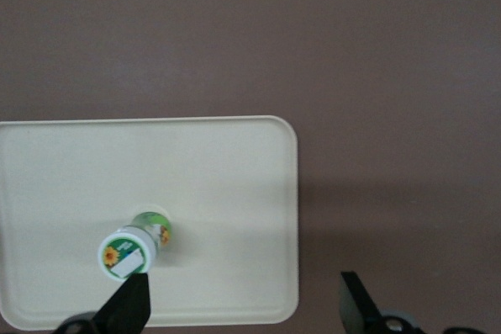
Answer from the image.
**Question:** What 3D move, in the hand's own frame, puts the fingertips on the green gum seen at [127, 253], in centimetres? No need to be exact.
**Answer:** left 13 centimetres, down 6 centimetres, forward 17 centimetres

